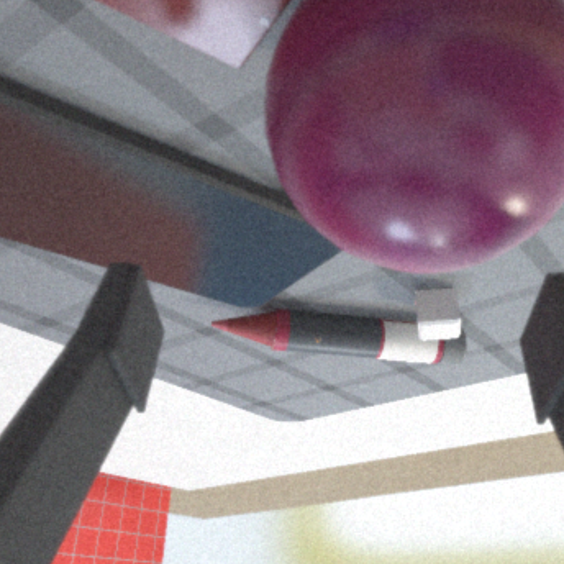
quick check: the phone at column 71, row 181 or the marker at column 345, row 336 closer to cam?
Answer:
The phone is nearer.
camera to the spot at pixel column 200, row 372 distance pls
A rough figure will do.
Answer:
The spot at pixel column 200, row 372 sits about 36 centimetres away.
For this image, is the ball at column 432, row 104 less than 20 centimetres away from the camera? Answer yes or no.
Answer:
yes
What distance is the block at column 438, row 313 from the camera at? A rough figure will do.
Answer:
The block at column 438, row 313 sits about 26 centimetres away.
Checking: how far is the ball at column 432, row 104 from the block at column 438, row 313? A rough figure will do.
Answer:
roughly 17 centimetres
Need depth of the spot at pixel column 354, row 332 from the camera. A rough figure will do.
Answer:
The spot at pixel column 354, row 332 sits about 28 centimetres away.
